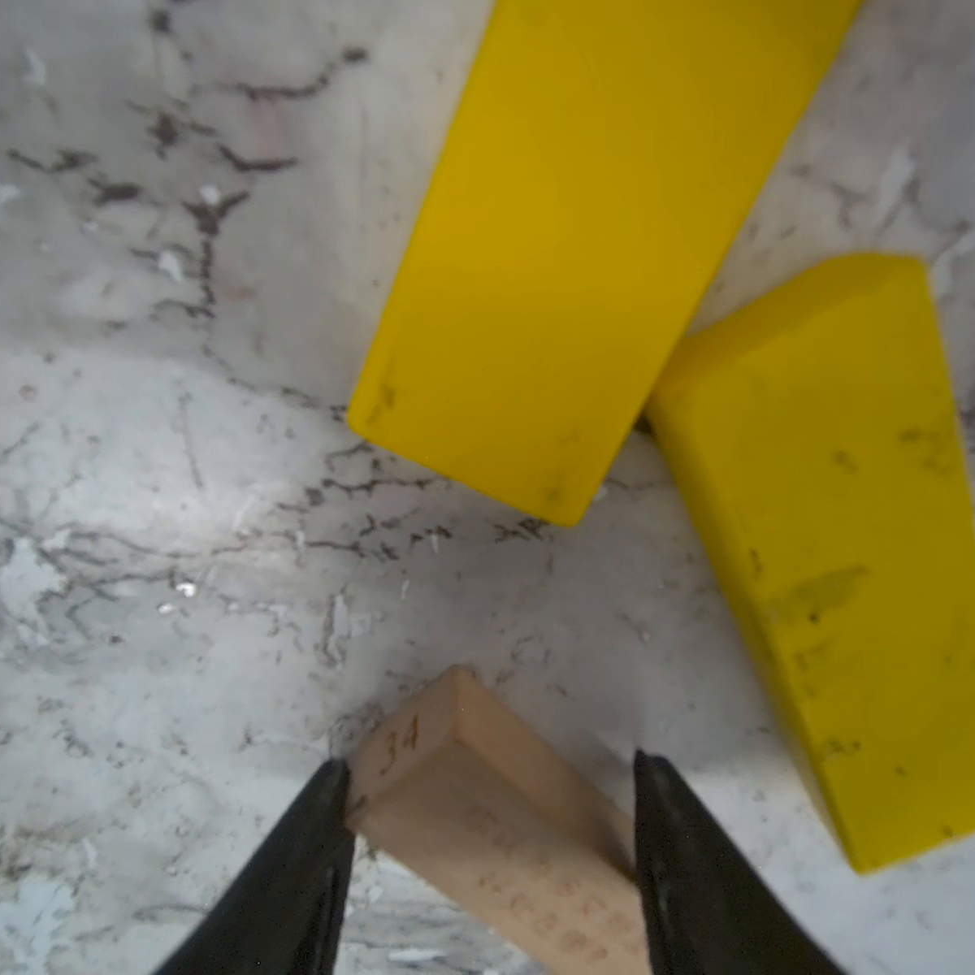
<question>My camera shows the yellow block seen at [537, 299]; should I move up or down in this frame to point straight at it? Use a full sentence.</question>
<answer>For the fingers to point right at the yellow block seen at [537, 299], the wrist-cam view says move up.</answer>
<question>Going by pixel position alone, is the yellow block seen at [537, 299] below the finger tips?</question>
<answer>No.</answer>
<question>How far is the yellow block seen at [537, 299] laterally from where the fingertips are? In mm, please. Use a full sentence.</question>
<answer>For the fingers to line up with the yellow block seen at [537, 299], the hand should shift 5 mm right.</answer>
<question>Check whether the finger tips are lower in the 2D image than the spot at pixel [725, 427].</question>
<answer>Yes.</answer>
